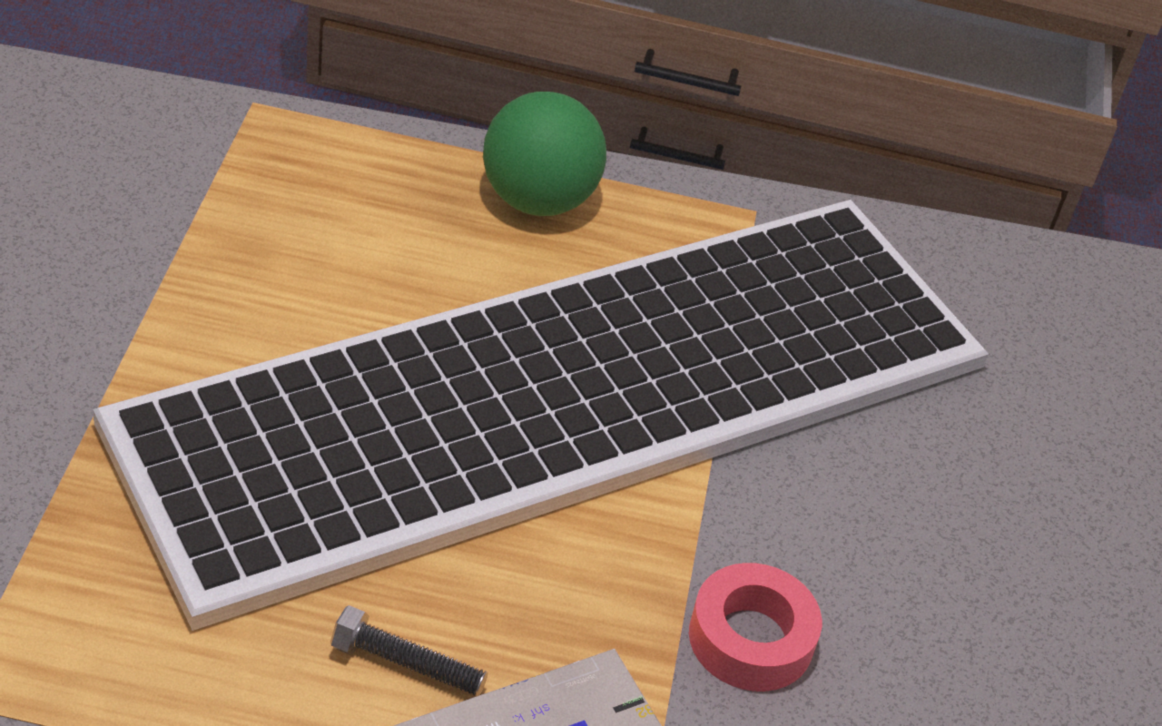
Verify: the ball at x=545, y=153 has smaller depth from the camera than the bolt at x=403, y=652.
no
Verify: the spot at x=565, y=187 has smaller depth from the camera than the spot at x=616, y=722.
no
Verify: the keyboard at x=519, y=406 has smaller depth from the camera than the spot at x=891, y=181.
yes
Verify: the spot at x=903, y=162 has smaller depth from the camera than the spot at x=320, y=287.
no
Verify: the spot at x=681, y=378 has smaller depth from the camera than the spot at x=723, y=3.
yes
